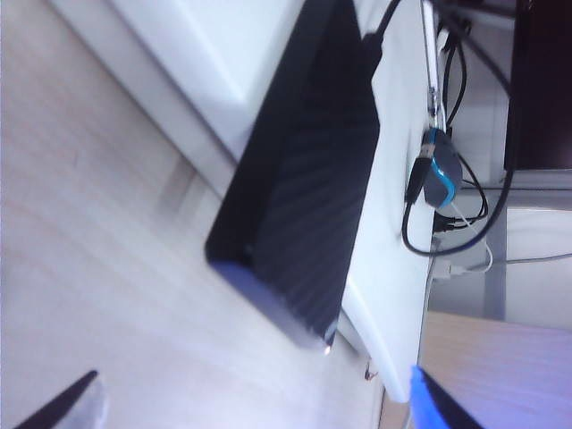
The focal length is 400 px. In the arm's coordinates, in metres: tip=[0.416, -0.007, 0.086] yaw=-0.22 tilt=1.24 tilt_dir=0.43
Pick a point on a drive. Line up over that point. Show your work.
Drive: pixel (304, 191)
Going straight down, the gripper lands at: (42, 345)
Error right in the image: about 0.026 m
Error up in the image: about 0.048 m
Image right, in the arm's axes = (cos(yaw), sin(yaw)) = (cos(-0.22), sin(-0.22)) = (0.976, -0.218)
Image up, in the arm's axes = (-sin(yaw), cos(yaw)) = (0.218, 0.976)
Move = error right * image right + error up * image up = 0.026 * (0.976, -0.218) + 0.048 * (0.218, 0.976) = (0.036, 0.041) m
New position = tip + move = (0.416, -0.007) + (0.036, 0.041) = (0.452, 0.034) m
Length of the move = sqrt(0.036^2 + 0.041^2) = 0.055 m
Lined up before the move (within 0.02 m)? 0.055 >= 0.02, so no
